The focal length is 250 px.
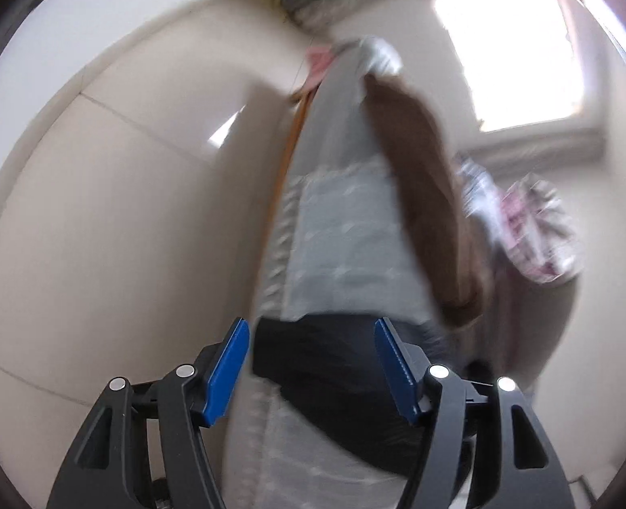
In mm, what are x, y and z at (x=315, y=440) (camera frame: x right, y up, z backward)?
(4, -237, -253)

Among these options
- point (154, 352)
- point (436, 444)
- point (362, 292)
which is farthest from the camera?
point (154, 352)

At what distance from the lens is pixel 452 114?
1.729m

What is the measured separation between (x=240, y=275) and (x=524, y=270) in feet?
2.313

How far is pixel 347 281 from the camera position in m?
0.332

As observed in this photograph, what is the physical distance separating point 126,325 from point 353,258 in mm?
442

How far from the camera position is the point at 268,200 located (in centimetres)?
72.0

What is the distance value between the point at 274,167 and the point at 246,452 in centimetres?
75.4

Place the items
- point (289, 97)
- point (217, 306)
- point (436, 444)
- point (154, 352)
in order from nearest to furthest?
point (436, 444) < point (154, 352) < point (217, 306) < point (289, 97)

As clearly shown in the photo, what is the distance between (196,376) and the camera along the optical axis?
0.227 feet

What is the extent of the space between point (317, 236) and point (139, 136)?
0.469m

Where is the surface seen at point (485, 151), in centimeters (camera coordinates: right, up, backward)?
(177.4, 106.8, -194.9)

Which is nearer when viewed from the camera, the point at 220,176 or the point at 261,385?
the point at 261,385

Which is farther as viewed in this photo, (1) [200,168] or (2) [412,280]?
(1) [200,168]

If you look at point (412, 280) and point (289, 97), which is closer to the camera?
point (412, 280)

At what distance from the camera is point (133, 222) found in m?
0.409

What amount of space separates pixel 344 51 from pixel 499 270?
0.786m

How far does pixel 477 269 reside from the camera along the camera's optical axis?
1.457 ft

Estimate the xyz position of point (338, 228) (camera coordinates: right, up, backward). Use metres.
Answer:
(0.038, 0.039, -0.376)

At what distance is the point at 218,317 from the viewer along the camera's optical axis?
1.782ft

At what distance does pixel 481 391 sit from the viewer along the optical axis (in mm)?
66

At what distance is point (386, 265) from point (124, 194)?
1.679 ft

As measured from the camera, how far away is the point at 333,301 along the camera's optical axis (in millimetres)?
328
